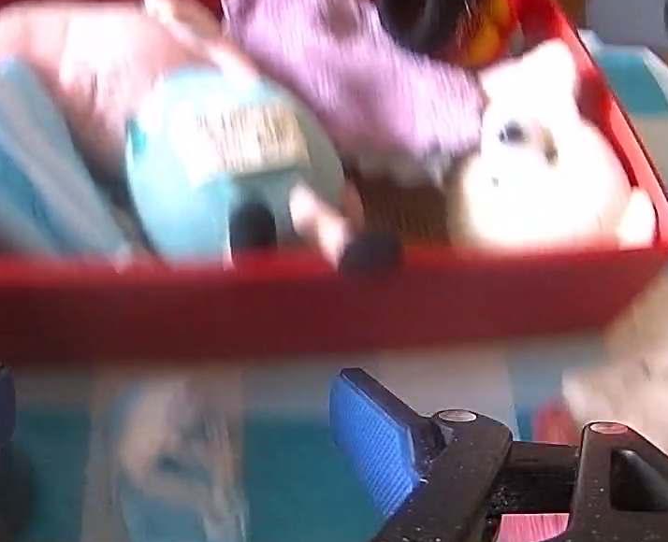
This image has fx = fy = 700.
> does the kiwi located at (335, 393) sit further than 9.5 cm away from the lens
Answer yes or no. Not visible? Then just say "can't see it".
can't see it
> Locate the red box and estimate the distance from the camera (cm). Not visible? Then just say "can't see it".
(273, 309), 22.8 cm
